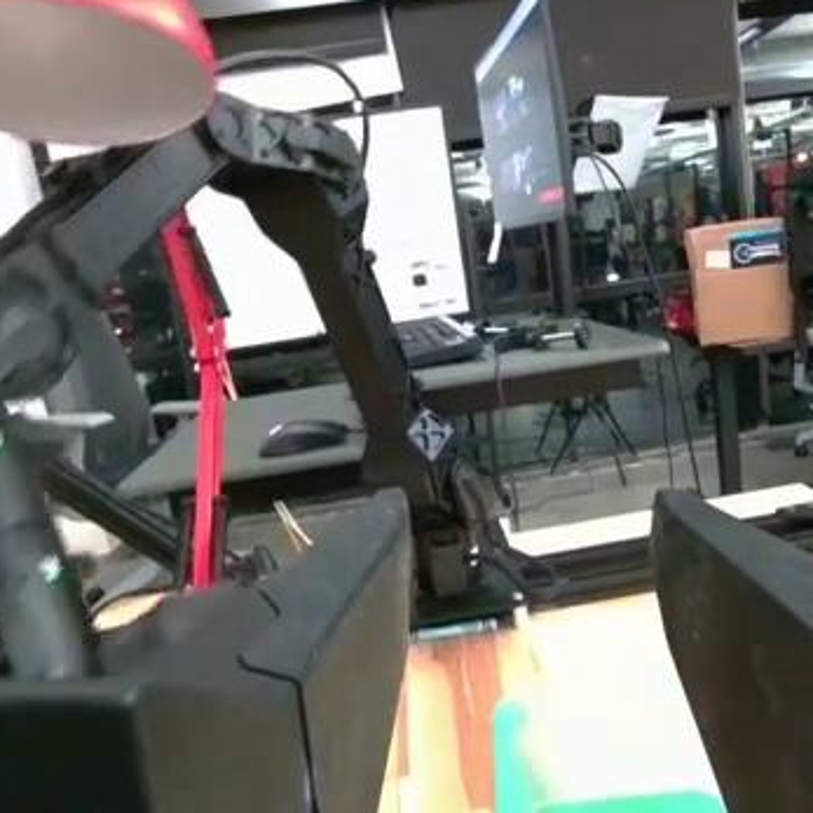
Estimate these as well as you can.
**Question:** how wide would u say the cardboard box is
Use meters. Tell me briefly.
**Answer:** For the cardboard box, the width is 0.27 metres.

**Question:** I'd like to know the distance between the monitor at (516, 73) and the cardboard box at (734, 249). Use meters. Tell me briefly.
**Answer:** From the monitor at (516, 73) to the cardboard box at (734, 249) it is 1.30 metres.

